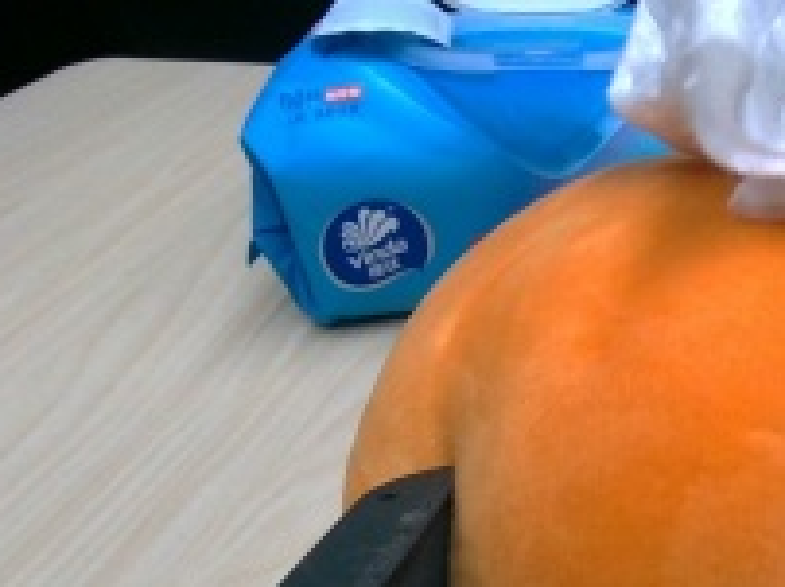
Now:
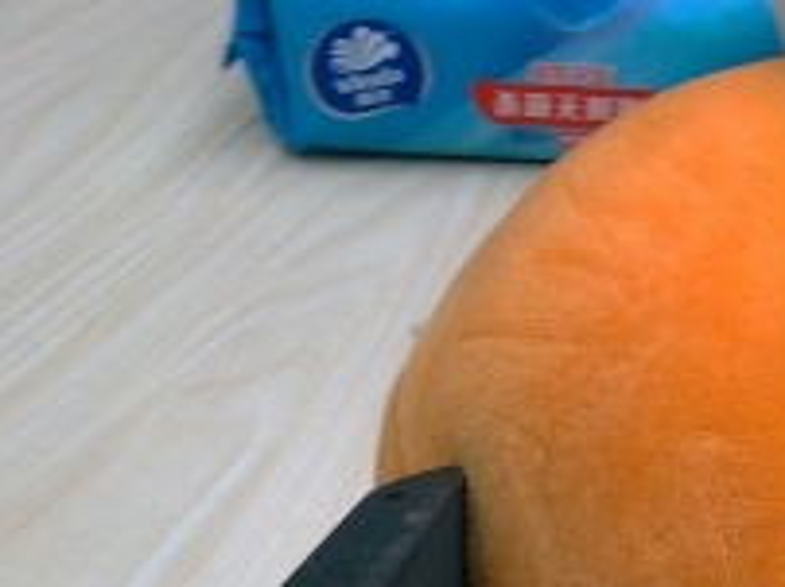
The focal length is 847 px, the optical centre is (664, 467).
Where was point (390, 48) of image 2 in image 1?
[392, 222]
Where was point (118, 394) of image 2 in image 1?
out of view
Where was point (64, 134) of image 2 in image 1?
[125, 340]
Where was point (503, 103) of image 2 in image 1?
hidden
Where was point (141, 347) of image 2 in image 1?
[186, 541]
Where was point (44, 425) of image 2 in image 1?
out of view
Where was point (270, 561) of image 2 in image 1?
out of view
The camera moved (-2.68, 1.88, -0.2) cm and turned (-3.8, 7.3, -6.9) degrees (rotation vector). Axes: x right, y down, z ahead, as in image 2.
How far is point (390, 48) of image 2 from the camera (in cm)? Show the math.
Same point in image 1: (392, 222)
Lens distortion: small
Corrected for the turn = (392, 222) rotated by (3.8, -7.3, 6.9) degrees = (297, 106)
Parallax in x = 297 − 390 = -93 px
Pixels from centre = 297 − 664 = -367 px
Depth = (focal length × move right − pixels from centre × move ahead) ÷ parallax = (847 × (-2.68) − (-367) × (-0.2)) ÷ (-93) = (-2269.96 − 73.4) ÷ (-93) = -2343.36 ÷ (-93) = 25.2 cm
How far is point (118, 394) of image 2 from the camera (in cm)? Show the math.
Same point in image 1: out of view, so can't triangulate
Depth by eye ≈ 20.4 cm
